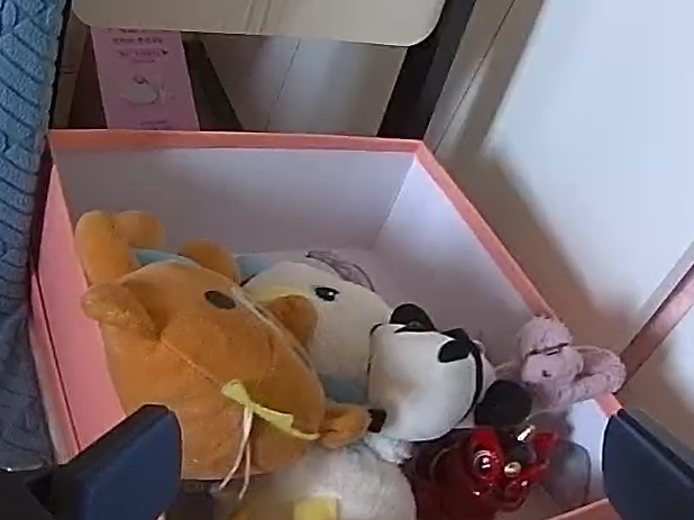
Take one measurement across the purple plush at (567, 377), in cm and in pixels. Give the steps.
Actual size ≈ 5.9 cm
Opposite edges: (517, 347), (598, 396)
Size in pixels = √((598 - 517)² + (396 - 347)²) = 95 px
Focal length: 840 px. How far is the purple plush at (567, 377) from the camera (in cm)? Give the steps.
Distance = focal length × actual size / size in pixels = 840 × 5.9 / 95 = 52.2 cm
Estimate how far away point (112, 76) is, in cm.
112.9
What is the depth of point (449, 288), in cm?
62.8
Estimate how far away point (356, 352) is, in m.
0.454
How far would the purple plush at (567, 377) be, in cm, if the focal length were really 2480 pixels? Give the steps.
Distance = focal length × actual size / size in pixels = 2480 × 5.9 / 95 = 154.0 cm
